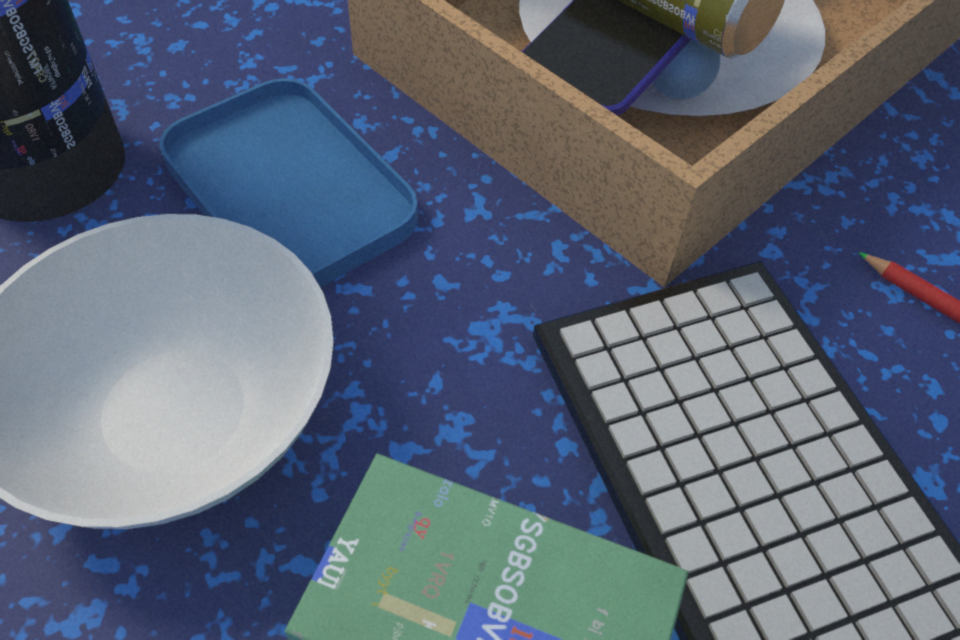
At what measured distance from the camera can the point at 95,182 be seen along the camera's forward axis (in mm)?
498

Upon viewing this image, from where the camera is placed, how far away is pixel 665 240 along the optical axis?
45.8 cm

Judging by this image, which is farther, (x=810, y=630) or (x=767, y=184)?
(x=767, y=184)

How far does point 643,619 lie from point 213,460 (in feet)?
0.681

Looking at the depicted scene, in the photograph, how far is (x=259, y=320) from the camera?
0.439 m

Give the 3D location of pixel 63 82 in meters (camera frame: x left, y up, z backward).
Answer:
(0.207, 0.118, -0.449)

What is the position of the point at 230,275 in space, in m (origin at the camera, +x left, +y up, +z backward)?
(0.122, 0.022, -0.441)

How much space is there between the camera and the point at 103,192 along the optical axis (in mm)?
507

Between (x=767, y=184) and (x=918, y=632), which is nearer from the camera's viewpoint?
(x=918, y=632)

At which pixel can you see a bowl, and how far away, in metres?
(155, 369), 0.436 metres

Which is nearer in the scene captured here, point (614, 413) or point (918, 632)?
point (918, 632)

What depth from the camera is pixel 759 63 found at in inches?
22.72

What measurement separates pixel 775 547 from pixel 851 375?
117mm

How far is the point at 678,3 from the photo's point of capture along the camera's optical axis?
487 millimetres

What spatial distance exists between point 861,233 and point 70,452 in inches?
16.74

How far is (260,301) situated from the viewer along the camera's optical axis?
43.8cm

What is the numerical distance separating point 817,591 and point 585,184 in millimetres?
230

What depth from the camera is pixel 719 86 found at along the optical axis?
0.562m
